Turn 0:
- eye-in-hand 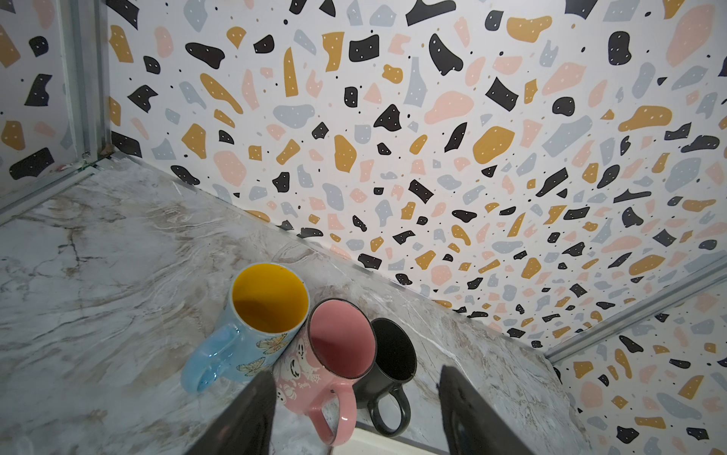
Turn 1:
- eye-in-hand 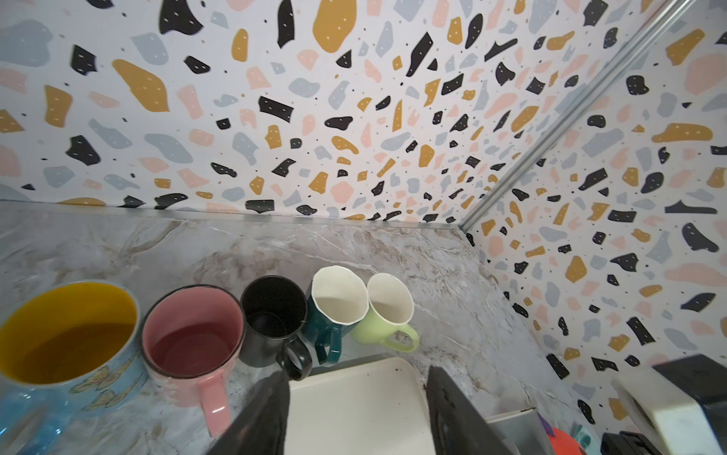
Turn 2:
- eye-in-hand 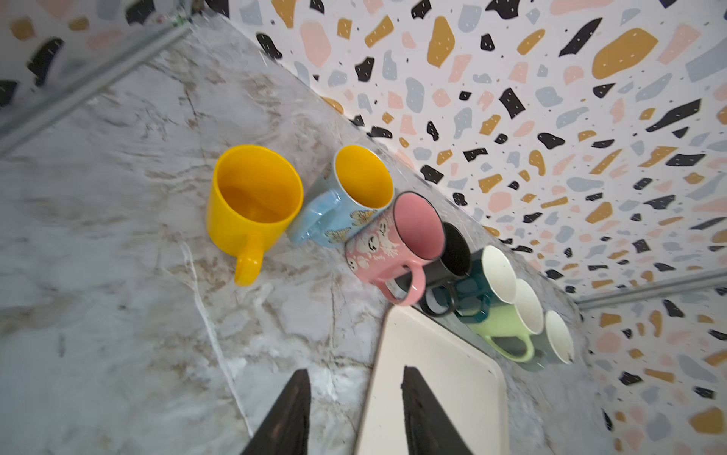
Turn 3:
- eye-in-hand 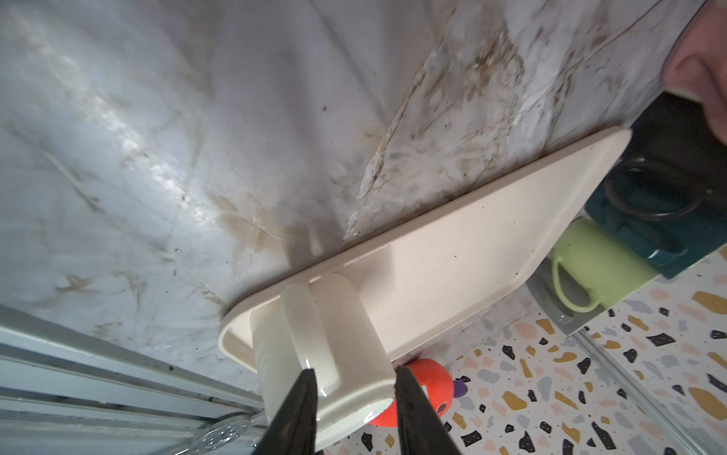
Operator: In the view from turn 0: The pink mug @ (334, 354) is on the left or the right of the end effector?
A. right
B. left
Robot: B.
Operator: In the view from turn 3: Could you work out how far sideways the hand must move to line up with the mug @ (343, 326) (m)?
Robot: left 0.008 metres
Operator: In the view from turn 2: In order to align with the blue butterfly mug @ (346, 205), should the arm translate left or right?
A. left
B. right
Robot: A.
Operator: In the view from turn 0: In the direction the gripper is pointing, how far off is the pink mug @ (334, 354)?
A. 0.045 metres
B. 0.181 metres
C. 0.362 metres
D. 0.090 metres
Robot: B.
